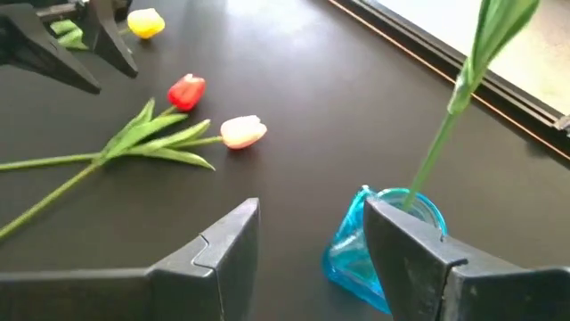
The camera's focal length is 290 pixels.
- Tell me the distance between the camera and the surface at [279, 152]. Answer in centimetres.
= 34.1
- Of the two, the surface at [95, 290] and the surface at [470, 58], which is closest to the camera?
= surface at [95, 290]
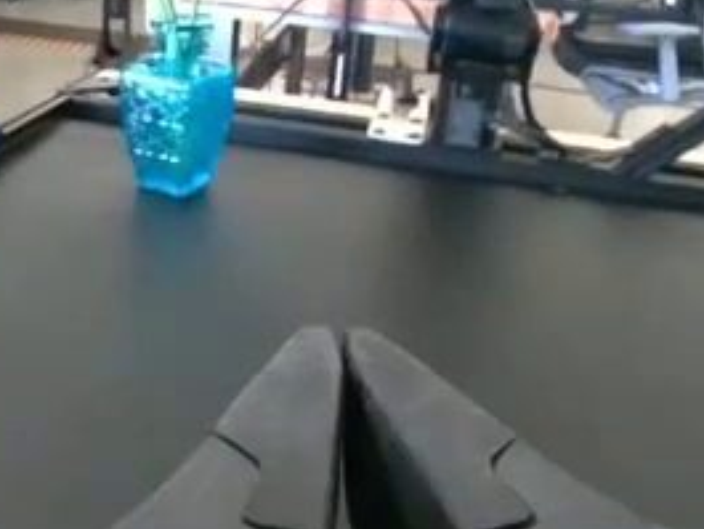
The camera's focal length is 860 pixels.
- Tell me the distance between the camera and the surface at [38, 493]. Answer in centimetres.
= 33.6
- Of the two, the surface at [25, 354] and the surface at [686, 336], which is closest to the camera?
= surface at [25, 354]
